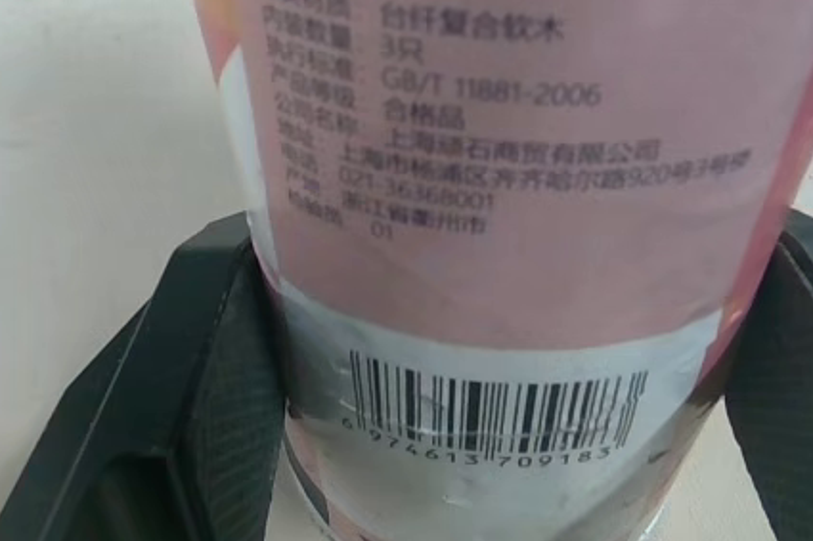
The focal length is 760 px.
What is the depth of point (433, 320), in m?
0.060
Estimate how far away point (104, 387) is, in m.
0.061
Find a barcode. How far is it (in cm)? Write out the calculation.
Pixel: (450, 413)
Endpoints: (355, 399), (633, 419)
Apparent size = √((633 − 355)² + (419 − 399)²) = 279 px
Real size ≈ 2.6 cm
Depth = focal length × real size ÷ apparent size = 760 × 2.6 ÷ 279 = 7.1 cm
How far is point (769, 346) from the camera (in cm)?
7.3
